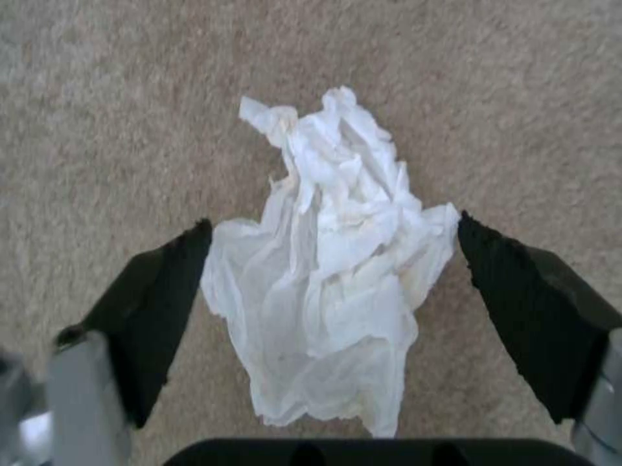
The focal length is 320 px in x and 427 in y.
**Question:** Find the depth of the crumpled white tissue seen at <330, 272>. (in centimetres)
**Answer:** About 12.7 cm.

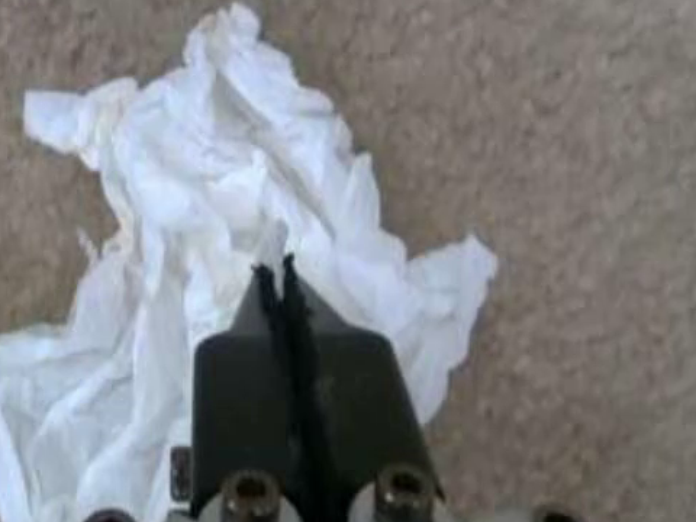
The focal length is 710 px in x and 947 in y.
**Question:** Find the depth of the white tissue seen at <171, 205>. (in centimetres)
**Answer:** About 14.4 cm.

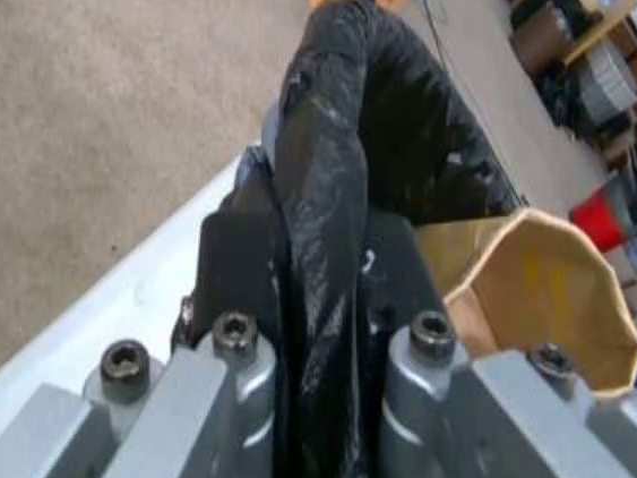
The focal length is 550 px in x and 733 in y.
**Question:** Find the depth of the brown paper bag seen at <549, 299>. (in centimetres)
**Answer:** About 24.6 cm.

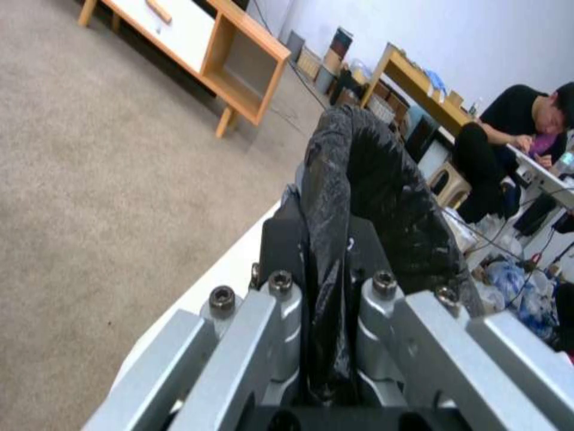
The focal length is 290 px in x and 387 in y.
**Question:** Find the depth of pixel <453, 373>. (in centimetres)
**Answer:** About 6.1 cm.

